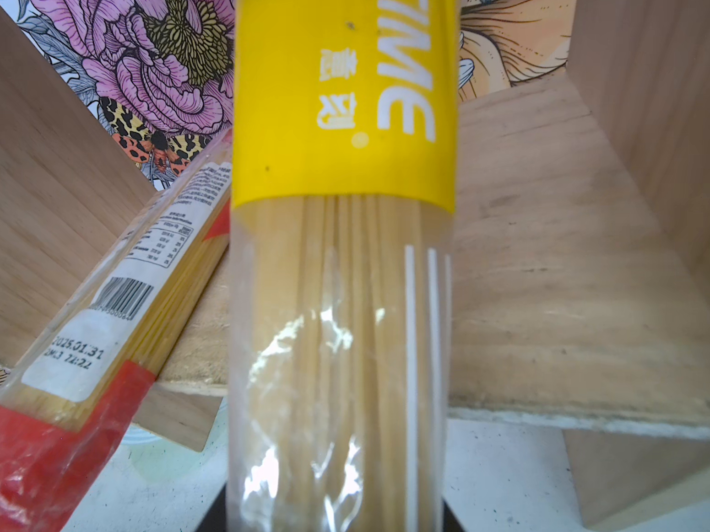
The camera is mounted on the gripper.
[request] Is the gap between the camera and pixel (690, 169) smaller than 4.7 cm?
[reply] no
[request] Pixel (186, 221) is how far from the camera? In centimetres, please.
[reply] 18 cm
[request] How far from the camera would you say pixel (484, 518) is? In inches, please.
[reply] 9 in
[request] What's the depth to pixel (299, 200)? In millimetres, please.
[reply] 70 mm
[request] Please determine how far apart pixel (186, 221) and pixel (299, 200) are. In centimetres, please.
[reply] 15 cm
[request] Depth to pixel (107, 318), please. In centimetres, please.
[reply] 14 cm
